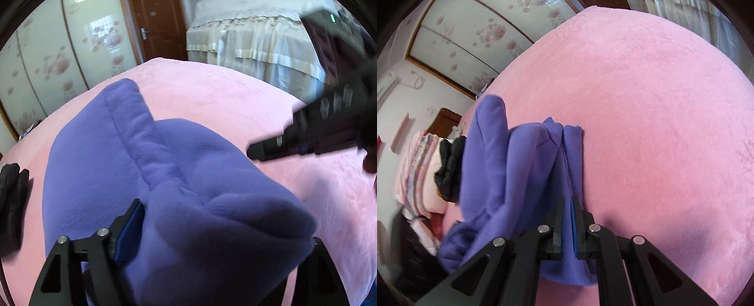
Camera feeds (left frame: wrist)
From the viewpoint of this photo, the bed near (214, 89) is 0.447 m away.
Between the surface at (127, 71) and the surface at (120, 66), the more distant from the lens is the surface at (120, 66).
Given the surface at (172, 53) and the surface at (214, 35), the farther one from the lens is the surface at (172, 53).
